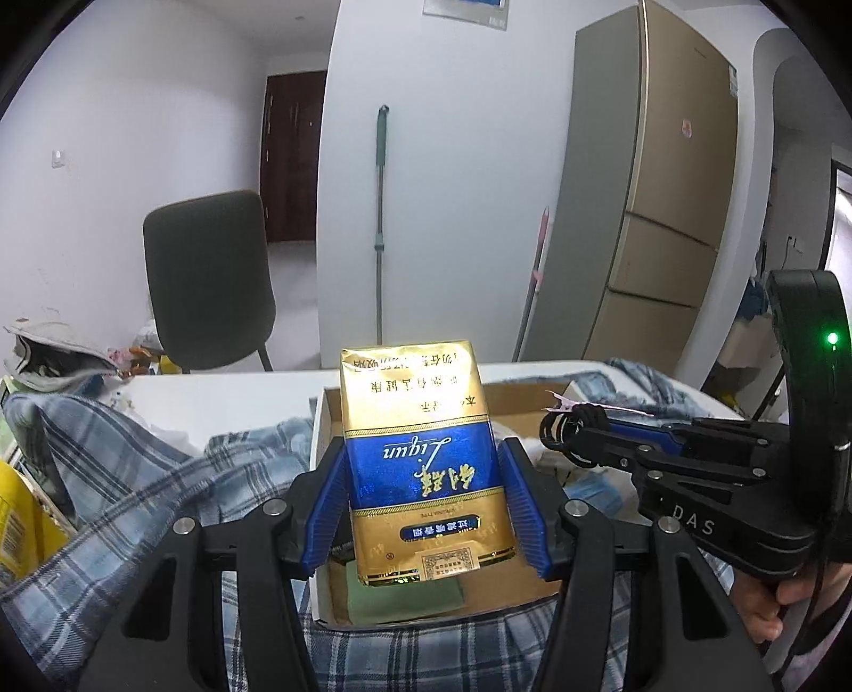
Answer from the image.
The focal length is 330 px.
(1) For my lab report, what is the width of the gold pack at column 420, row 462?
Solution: 52 mm
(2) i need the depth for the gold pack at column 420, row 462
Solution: 108 mm
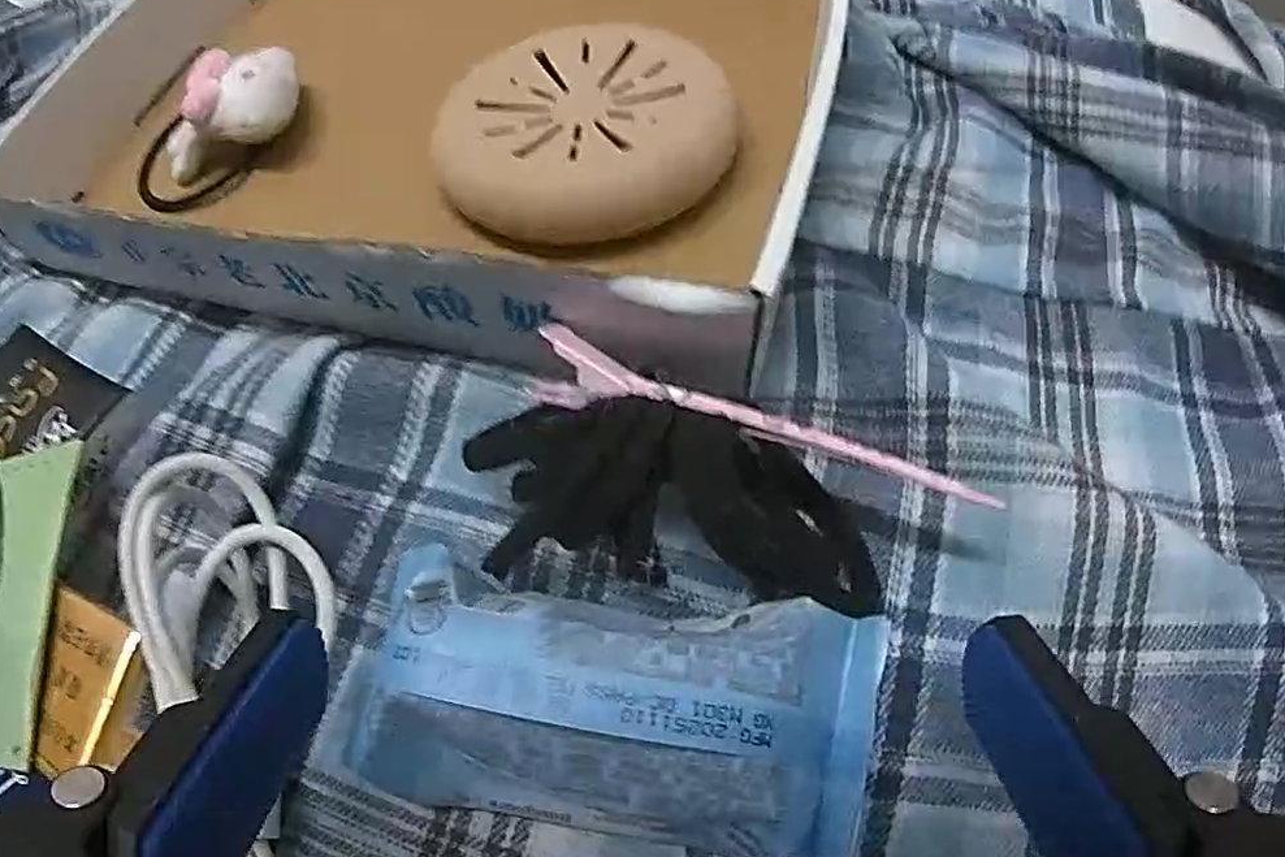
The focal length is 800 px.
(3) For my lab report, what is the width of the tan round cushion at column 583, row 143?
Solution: 79 mm
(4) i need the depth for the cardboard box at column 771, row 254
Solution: 136 mm
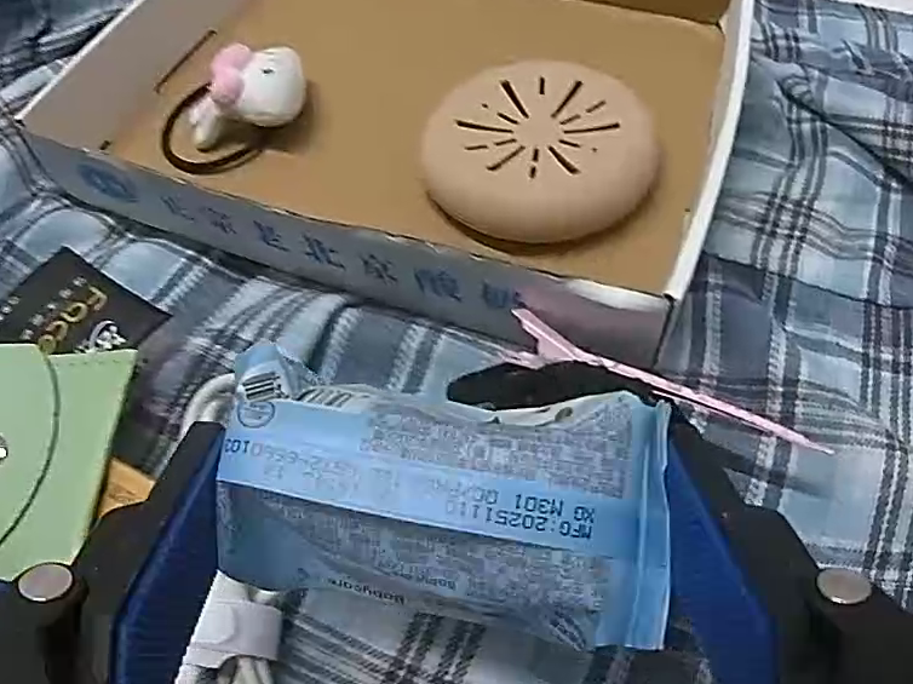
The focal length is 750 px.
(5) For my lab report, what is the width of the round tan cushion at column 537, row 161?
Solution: 80 mm
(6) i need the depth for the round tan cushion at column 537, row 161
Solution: 239 mm
